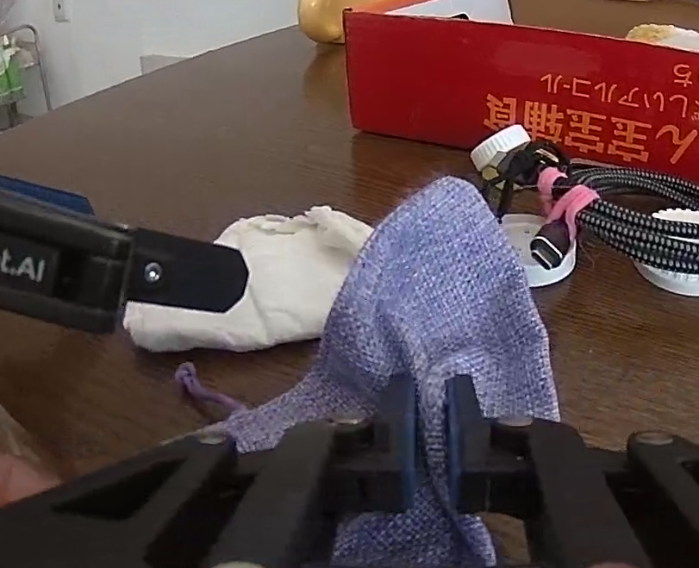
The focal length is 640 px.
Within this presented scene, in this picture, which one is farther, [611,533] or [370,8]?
[370,8]

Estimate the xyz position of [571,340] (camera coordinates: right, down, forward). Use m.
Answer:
(0.070, 0.018, 0.195)

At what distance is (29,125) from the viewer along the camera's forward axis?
45.5cm

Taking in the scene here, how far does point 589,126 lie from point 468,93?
6.4 cm

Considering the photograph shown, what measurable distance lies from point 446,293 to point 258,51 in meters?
0.503

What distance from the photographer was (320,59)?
526 millimetres

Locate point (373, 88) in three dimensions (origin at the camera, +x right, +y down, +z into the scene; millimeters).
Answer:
(12, -106, 339)

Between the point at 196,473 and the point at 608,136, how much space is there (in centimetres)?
25.7

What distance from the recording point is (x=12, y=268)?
11.4 cm

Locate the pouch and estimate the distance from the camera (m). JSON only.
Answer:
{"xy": [437, 283], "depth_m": 0.146}

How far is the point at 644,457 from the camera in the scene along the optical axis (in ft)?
0.253

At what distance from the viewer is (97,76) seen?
1512mm

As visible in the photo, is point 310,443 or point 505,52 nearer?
point 310,443

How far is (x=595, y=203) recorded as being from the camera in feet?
0.692

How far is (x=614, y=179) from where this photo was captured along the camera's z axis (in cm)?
25.1

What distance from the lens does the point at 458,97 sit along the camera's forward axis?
311 millimetres

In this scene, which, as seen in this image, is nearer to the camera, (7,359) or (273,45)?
(7,359)

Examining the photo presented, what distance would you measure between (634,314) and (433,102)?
0.168 metres
